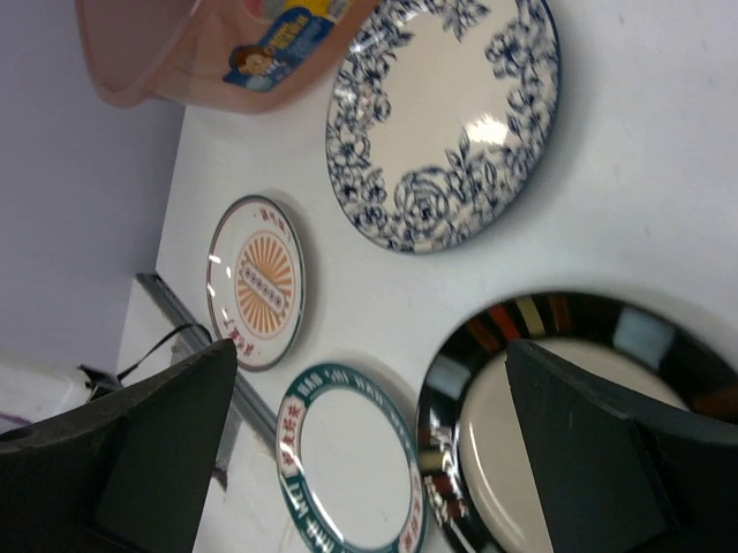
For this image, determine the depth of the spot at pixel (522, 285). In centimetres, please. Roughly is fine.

Roughly 31cm

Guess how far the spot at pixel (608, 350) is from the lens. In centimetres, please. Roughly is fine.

Roughly 26cm

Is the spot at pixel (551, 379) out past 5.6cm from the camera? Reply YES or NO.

YES

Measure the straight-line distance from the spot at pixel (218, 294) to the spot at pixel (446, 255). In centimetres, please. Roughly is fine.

Roughly 34cm

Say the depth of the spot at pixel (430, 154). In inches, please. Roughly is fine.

Roughly 14in

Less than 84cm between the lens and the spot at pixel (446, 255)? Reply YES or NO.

YES

